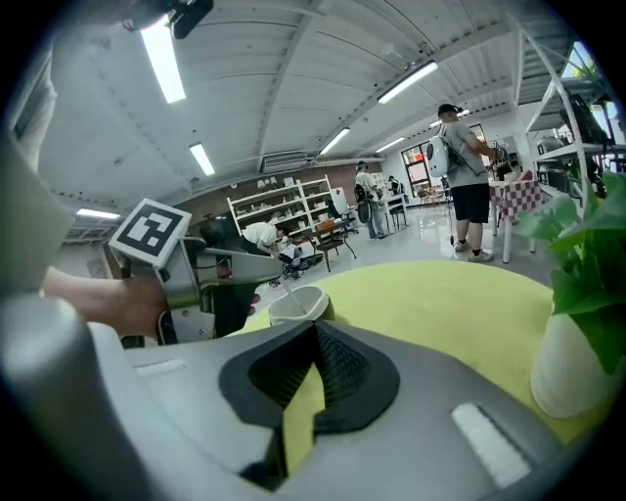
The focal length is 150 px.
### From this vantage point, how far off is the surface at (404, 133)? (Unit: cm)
323.7 centimeters

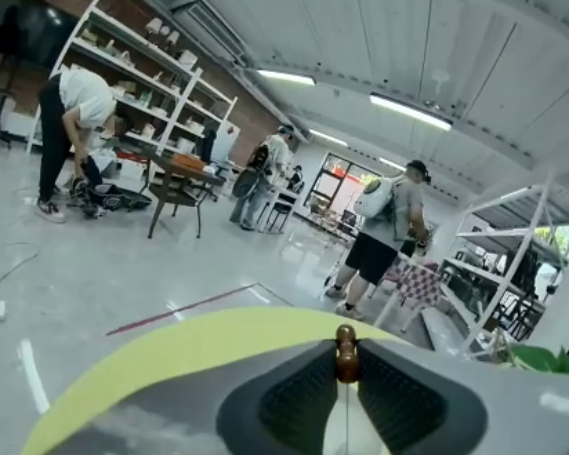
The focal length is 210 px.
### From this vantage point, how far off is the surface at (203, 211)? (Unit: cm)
286.8 centimeters

